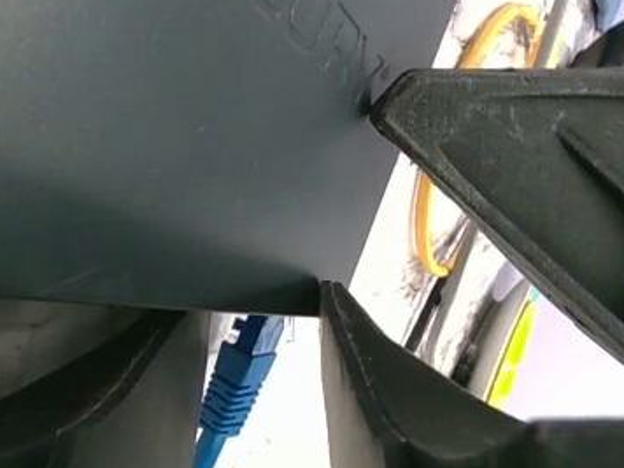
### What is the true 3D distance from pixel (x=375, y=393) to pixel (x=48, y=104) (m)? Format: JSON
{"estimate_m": 0.051}

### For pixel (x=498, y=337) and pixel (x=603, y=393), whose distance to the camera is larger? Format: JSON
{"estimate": "pixel (x=603, y=393)"}

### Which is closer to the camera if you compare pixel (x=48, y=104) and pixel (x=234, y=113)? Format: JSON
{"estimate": "pixel (x=48, y=104)"}

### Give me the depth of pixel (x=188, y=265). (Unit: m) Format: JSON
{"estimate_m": 0.100}

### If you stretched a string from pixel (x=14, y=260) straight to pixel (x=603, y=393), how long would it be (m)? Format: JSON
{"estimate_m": 0.702}

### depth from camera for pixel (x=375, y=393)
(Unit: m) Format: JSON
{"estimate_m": 0.086}

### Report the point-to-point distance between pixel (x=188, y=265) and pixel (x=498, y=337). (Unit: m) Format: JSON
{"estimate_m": 0.458}

